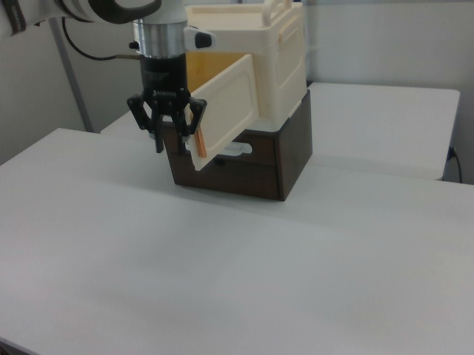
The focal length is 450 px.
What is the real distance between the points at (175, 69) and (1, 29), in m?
0.251
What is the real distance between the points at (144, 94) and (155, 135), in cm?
7.6
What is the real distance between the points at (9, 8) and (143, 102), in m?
0.249
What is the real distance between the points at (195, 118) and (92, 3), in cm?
24.7
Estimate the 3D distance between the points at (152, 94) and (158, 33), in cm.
11.5
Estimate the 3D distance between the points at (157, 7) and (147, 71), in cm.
10.9
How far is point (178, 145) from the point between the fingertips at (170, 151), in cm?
3.0
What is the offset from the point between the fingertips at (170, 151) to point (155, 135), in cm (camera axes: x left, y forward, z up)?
2.5, -2.0, 2.8
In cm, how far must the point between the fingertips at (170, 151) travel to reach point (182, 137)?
4.3
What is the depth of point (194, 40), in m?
0.725
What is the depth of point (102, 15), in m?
0.610
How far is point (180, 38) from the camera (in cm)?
70.3
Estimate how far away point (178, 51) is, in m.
0.709
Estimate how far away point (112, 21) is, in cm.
62.1
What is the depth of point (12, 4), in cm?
61.4
